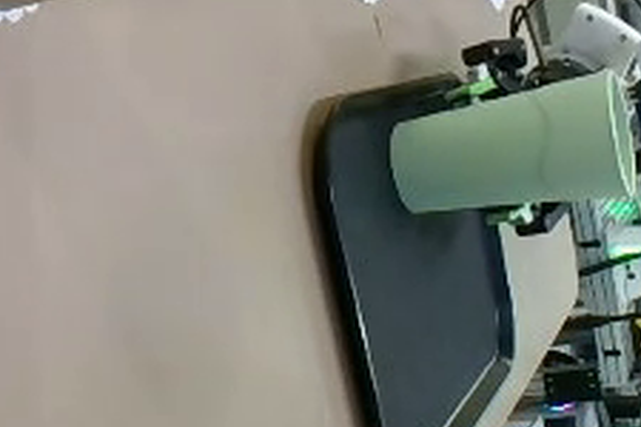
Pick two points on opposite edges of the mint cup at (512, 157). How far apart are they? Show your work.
Physical size ≈ 7.2 cm
Edges: (504, 97), (519, 204)
Size in the image = √((519 − 504)² + (204 − 97)²) = 108 px
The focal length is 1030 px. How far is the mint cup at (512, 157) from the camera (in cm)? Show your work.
Distance = focal length × physical size ÷ size in the image = 1030 × 7.2 ÷ 108 = 68.7 cm
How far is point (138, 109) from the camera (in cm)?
43.3
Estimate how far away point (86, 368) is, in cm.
37.8
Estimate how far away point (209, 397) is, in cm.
45.8
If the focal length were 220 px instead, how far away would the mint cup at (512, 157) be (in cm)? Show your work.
Distance = focal length × physical size ÷ size in the image = 220 × 7.2 ÷ 108 = 14.7 cm
